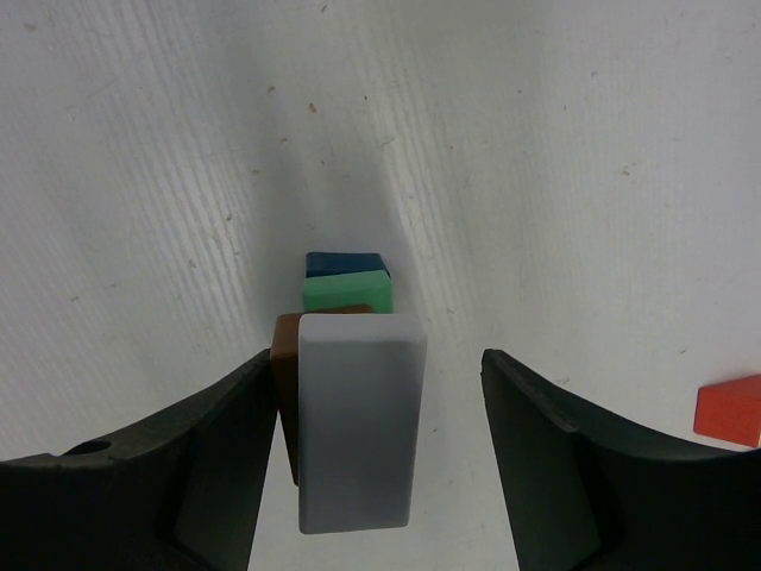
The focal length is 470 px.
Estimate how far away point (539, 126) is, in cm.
18.9
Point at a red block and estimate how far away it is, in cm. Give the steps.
Location: (728, 415)
Edges: (727, 382), (727, 440)
Size in pixels = 440 - 382 = 58 px
True size ≈ 3.2 cm
Depth = focal length × true size / size in pixels = 470 × 3.2 / 58 = 25.9 cm
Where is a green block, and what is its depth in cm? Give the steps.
Location: (326, 292)
Edges: (303, 292), (391, 292)
Size in pixels = 391 - 303 = 88 px
True size ≈ 2.9 cm
Depth = focal length × true size / size in pixels = 470 × 2.9 / 88 = 15.5 cm
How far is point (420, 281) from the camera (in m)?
0.20
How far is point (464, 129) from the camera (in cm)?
18.5
